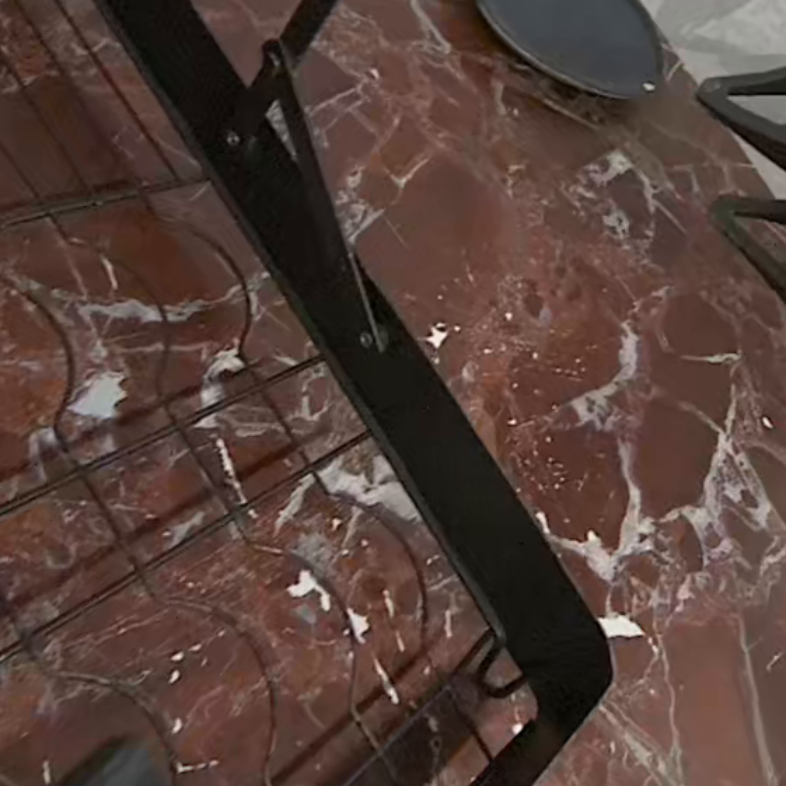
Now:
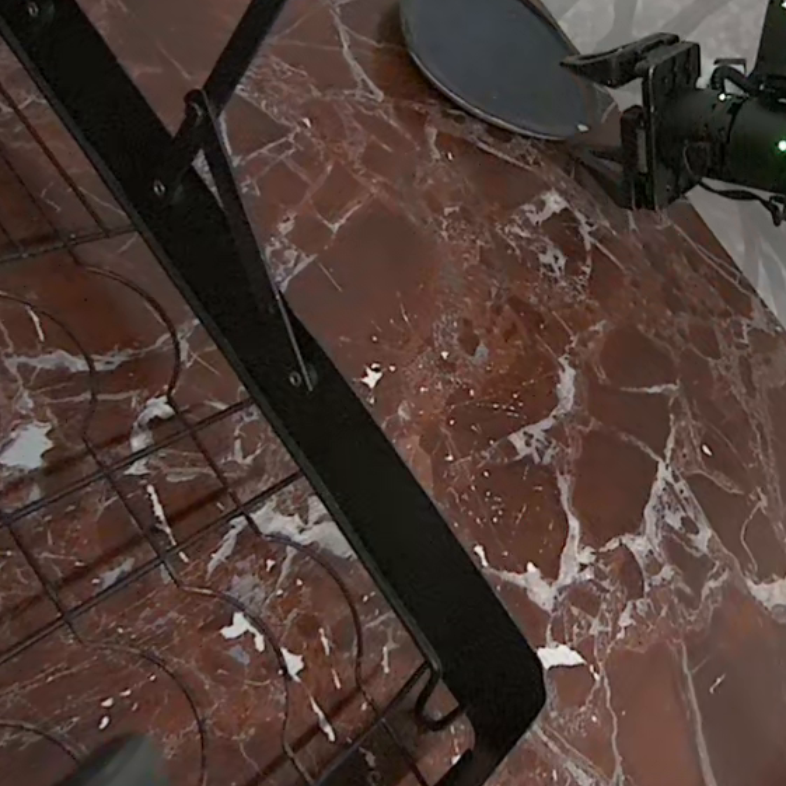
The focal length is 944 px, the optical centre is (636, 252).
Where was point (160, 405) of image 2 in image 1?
[230, 358]
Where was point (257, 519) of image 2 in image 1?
[324, 477]
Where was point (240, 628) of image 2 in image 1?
[306, 587]
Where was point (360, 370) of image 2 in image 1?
[426, 329]
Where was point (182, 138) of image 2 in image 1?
[257, 87]
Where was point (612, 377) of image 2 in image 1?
[675, 344]
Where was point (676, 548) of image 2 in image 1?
[735, 522]
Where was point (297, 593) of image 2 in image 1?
[363, 553]
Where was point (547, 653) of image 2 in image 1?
[607, 623]
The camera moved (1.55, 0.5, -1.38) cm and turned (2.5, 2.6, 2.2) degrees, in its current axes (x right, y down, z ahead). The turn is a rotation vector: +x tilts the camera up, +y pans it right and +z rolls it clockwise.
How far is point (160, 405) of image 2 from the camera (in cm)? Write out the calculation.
Match in image 1: (230, 358)
Lens distortion: small, but non-square pixels can throw off triangulation
Depth by eye ≈ 39.7 cm
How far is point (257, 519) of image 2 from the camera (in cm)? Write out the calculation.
Match in image 1: (324, 477)
Lens distortion: small, but non-square pixels can throw off triangulation
Depth by eye ≈ 39.5 cm
